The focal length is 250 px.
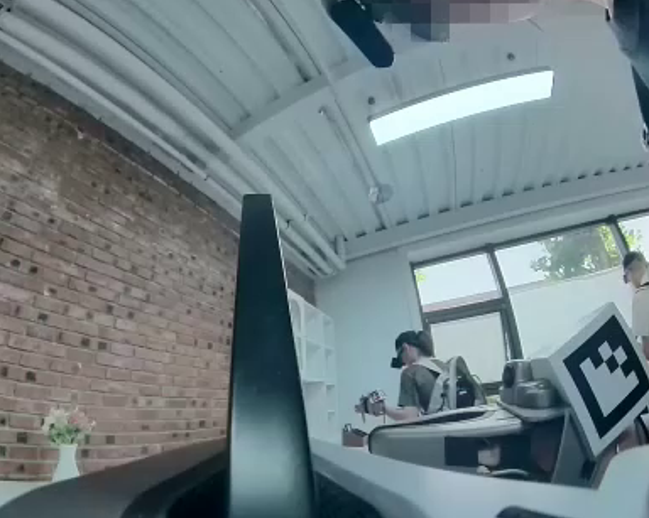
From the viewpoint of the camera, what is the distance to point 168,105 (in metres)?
1.35

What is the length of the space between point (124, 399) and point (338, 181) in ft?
8.28

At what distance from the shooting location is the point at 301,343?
1.94 metres

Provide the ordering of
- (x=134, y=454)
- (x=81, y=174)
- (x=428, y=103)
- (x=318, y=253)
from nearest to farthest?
(x=134, y=454)
(x=81, y=174)
(x=428, y=103)
(x=318, y=253)

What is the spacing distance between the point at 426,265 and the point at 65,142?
368.9 centimetres

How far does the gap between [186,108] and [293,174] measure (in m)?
1.22

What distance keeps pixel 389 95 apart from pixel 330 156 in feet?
2.35

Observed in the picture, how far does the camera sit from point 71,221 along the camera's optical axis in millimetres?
866

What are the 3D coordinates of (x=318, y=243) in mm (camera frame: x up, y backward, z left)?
(158, -2689, 58)

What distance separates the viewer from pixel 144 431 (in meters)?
0.84

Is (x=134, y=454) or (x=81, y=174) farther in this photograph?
(x=81, y=174)

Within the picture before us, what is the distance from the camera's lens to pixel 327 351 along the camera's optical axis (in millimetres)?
2423

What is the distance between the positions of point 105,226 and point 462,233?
11.552 ft

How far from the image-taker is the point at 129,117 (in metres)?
1.17

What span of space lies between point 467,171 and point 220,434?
10.751 feet

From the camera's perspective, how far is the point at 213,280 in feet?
5.58

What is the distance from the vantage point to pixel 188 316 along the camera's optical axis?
137.8 centimetres

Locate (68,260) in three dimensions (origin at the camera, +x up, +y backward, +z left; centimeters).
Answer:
(5.2, -80.1, 111.3)

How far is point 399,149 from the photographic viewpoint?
239.3 centimetres

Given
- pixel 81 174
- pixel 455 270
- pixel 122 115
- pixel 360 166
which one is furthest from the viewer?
pixel 455 270

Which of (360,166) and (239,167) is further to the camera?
(360,166)

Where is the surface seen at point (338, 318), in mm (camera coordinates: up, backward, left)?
(-715, -3111, -188)

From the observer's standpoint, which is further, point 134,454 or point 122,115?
point 122,115
